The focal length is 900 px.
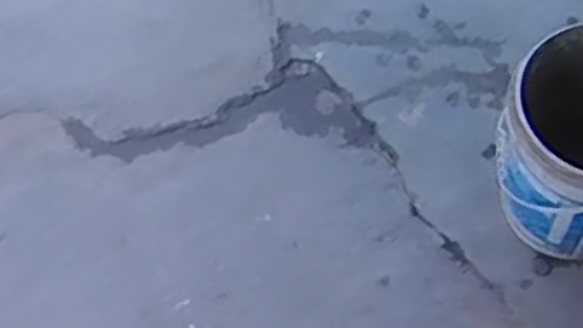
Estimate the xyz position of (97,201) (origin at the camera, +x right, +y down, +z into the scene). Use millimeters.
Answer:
(-365, 71, 1735)

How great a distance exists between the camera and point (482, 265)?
5.355 ft

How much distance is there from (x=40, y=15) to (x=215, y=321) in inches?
29.32

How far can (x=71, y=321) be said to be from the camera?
5.365 feet

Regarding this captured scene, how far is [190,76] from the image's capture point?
1.86m

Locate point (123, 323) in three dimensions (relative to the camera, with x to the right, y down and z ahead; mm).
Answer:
(-297, 284, 1627)

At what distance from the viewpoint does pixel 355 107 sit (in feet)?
5.95

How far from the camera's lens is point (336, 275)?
5.370 ft

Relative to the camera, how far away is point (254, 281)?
164.6 cm

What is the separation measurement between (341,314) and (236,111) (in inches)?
18.86

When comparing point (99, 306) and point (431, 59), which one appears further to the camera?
point (431, 59)

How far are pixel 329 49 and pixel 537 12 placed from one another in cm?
43.6

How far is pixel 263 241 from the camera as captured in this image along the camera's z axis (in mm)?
1685

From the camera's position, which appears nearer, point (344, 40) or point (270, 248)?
point (270, 248)

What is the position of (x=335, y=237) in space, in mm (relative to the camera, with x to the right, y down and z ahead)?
(83, 138, 1680)

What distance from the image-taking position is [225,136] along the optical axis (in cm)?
180.2

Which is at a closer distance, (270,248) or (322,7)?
(270,248)

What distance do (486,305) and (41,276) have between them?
809 mm

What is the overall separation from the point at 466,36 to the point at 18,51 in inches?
35.43

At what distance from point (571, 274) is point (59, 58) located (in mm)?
1084

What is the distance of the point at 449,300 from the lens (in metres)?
1.61
